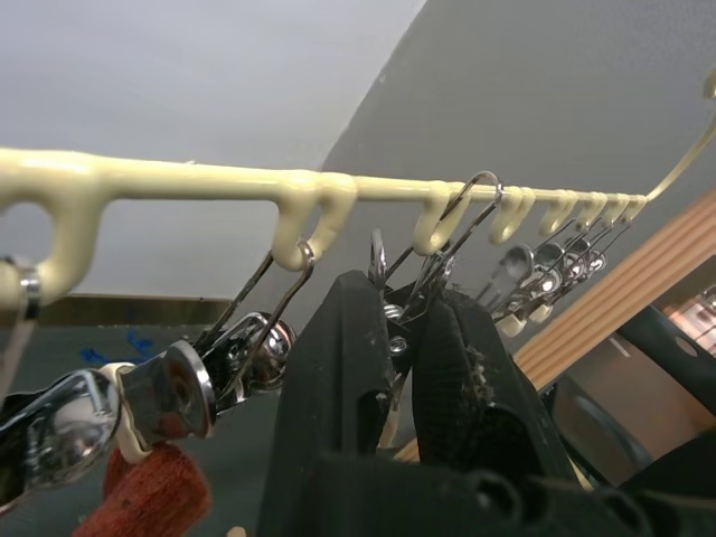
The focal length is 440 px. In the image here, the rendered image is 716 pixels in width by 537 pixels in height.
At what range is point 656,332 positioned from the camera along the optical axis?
2.737 feet

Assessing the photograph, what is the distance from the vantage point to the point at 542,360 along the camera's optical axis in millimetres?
489

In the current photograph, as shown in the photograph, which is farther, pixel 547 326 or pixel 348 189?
pixel 547 326

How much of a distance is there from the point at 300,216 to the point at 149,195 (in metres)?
0.026

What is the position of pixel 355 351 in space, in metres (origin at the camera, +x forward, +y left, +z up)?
(0.067, 0.000, -0.013)

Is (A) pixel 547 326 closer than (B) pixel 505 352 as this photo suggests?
No

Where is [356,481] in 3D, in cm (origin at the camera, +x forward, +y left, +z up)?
(4.8, 0.0, -2.4)

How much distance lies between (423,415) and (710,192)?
1.393 feet

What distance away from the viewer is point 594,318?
0.448 metres

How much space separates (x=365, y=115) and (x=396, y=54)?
0.456 feet

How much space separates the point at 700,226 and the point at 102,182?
18.04 inches

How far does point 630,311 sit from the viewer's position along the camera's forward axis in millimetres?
425

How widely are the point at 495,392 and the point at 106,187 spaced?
2.48 inches

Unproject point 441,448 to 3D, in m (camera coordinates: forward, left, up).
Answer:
(0.069, -0.013, -0.029)

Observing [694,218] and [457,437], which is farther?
[694,218]

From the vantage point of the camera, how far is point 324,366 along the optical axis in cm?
6.6

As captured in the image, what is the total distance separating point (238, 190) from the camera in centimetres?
7.3

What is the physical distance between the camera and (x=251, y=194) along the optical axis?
2.96 inches

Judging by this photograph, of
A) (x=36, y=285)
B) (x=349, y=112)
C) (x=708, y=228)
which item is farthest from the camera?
(x=349, y=112)

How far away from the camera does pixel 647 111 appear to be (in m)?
0.534

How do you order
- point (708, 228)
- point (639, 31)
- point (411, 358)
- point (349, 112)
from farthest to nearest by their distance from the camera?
1. point (349, 112)
2. point (639, 31)
3. point (708, 228)
4. point (411, 358)

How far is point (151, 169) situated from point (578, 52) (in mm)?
736

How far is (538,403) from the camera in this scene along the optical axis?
0.068 m
